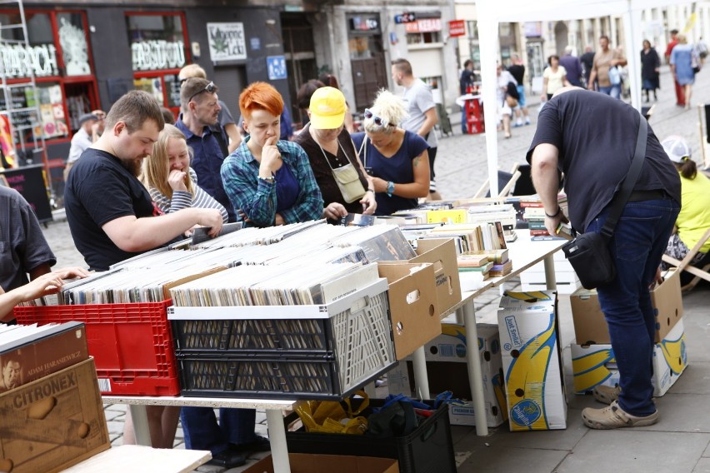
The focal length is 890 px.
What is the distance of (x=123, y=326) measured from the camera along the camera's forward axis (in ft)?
9.93

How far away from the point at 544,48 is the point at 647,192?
38499 millimetres

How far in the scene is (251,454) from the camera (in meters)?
4.46

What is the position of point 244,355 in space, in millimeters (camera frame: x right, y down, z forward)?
(-358, 388, 2869)

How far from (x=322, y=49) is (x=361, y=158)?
2100 cm

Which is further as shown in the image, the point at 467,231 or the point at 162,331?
the point at 467,231

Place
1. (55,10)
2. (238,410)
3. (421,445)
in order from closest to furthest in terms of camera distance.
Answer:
(421,445)
(238,410)
(55,10)

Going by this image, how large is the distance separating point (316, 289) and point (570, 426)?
7.29 feet

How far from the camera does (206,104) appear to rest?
18.6 feet

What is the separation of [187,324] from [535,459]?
1.93m

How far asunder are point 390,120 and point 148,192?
211 centimetres

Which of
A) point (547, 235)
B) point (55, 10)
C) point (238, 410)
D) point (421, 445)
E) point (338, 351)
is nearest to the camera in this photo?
point (338, 351)

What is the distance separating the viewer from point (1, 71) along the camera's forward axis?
52.0 feet

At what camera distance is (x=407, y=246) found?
3639 millimetres

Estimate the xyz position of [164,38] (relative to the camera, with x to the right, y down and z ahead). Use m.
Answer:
(-4.46, -4.64, 20.75)

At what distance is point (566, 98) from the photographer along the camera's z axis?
405cm

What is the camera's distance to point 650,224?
3990mm

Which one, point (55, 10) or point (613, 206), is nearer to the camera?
point (613, 206)

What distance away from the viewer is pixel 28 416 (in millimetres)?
2377

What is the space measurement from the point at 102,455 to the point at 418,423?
1398 mm

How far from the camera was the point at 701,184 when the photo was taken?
6.29 m

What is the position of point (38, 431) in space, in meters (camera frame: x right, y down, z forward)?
(-0.86, 0.53, 2.40)

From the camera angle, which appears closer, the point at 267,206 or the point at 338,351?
the point at 338,351
